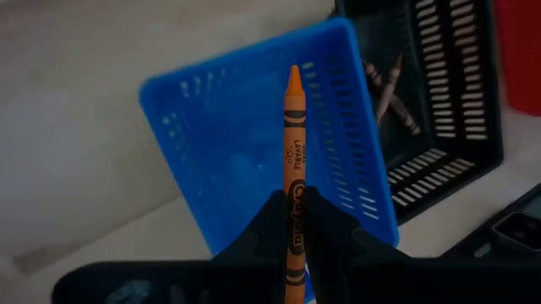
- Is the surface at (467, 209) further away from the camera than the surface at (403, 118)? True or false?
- true
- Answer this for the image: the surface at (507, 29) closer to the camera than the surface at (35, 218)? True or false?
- false
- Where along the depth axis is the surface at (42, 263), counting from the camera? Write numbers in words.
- seventeen centimetres
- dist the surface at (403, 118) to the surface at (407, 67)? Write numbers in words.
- four centimetres
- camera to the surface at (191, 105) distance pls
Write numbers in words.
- eighteen centimetres
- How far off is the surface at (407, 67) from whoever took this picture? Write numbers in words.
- twenty-three centimetres
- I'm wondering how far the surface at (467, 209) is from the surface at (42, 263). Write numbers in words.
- forty centimetres
